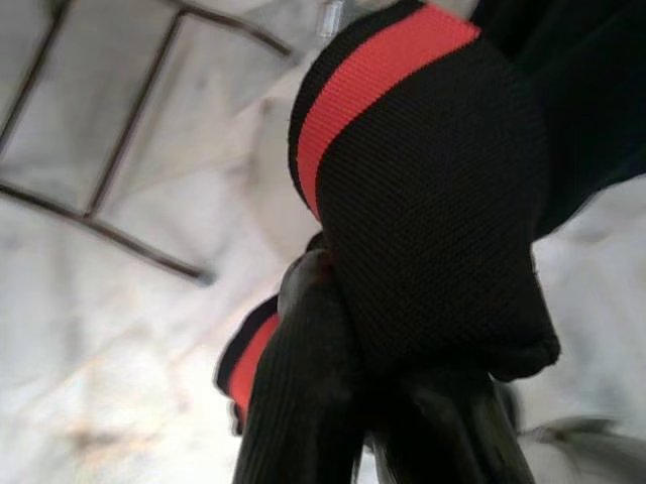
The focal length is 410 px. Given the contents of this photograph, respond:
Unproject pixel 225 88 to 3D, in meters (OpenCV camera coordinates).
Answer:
(-0.206, -0.306, 0.840)

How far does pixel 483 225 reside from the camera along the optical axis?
6.2 centimetres

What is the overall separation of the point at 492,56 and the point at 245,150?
0.771 metres

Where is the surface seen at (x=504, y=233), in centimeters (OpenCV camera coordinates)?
(2.7, -0.1, 6.2)

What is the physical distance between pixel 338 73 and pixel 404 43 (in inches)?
0.49

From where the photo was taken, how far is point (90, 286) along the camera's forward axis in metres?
0.806

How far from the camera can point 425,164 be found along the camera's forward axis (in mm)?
63

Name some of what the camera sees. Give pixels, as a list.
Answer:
- red band (425, 193)

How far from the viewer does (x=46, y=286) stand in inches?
32.53

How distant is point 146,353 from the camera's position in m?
0.749

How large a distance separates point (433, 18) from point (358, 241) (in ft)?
0.140

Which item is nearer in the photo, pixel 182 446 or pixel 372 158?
pixel 372 158

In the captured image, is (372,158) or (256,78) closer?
(372,158)

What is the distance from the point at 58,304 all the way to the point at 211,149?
1.433ft

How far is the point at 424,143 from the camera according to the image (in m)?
0.064

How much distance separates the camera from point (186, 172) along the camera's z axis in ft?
2.688

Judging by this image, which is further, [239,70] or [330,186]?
[239,70]

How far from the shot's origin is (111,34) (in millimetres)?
907
